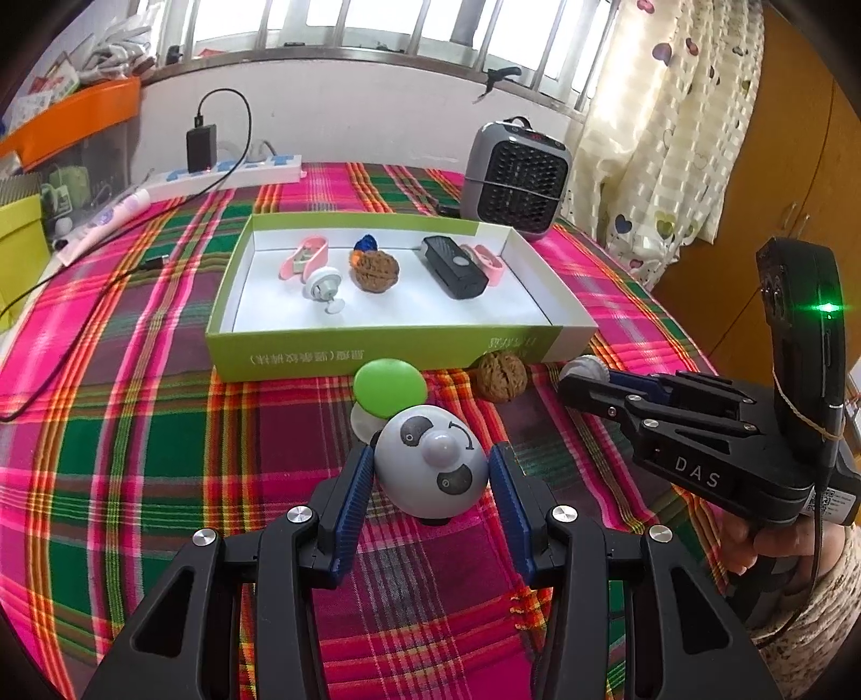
If someone behind the camera can't find the black charger at (x=202, y=147), should I say check to the left or right of the green-topped mushroom toy at (x=389, y=388)?
[A] left
[B] right
A
Moving the black charger at (x=202, y=147) away from the photo's centre by pulling: which side is the puller on, right or left?
[A] left
[B] right
A
